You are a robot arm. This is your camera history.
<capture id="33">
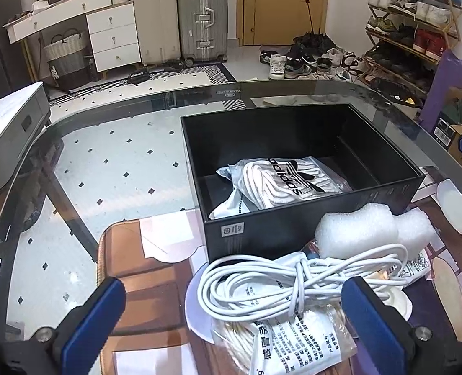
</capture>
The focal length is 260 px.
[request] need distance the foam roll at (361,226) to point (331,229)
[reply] 0.7in.
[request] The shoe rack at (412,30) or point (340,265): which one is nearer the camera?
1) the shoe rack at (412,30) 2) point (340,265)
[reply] 2) point (340,265)
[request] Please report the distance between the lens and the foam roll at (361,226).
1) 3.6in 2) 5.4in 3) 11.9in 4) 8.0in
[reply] 2) 5.4in
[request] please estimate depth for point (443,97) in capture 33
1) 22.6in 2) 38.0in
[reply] 2) 38.0in
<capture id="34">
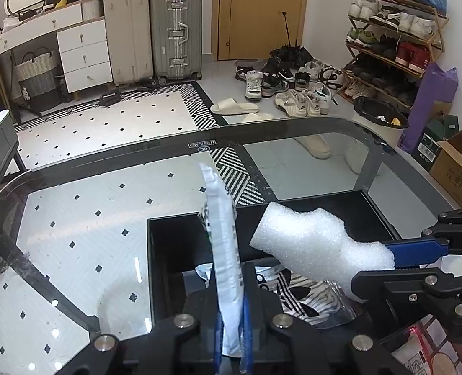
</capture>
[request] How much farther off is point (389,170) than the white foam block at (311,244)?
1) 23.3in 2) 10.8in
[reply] 2) 10.8in
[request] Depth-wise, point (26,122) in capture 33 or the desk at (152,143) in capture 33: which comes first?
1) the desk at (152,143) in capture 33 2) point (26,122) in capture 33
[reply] 1) the desk at (152,143) in capture 33
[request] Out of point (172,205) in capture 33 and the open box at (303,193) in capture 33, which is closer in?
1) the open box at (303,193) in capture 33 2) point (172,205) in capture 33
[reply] 1) the open box at (303,193) in capture 33
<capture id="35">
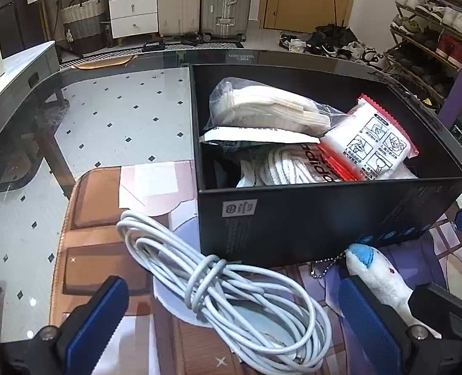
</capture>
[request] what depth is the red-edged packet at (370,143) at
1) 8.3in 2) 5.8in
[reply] 2) 5.8in
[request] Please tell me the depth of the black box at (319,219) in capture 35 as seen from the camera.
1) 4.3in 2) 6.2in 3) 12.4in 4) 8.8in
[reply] 1) 4.3in
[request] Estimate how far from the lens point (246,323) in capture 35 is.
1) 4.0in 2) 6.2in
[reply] 1) 4.0in
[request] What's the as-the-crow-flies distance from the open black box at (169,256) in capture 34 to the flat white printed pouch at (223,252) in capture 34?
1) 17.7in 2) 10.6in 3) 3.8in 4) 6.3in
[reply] 3) 3.8in
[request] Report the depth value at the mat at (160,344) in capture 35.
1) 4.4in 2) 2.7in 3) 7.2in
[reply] 1) 4.4in
